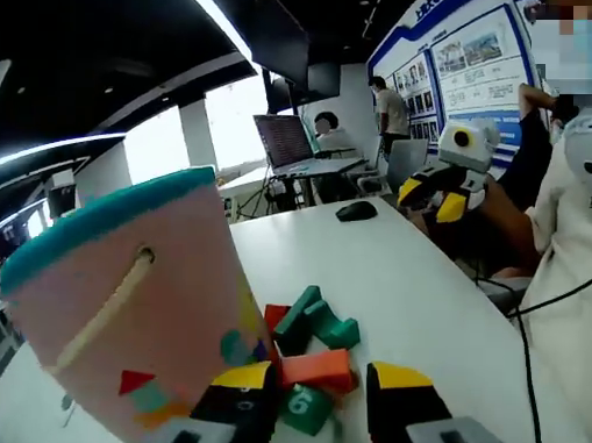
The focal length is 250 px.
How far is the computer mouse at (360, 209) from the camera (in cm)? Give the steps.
Real size ≈ 9.8 cm
Edge pixels: (336, 213), (375, 208)
Size in pixels = √((375 − 336)² + (213 − 208)²) = 39 px
Distance from the camera = focal length × real size ÷ size in pixels = 250 × 9.8 ÷ 39 = 62.8 cm
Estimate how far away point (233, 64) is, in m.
3.087
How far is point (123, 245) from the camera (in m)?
0.076
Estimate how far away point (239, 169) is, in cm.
426.4
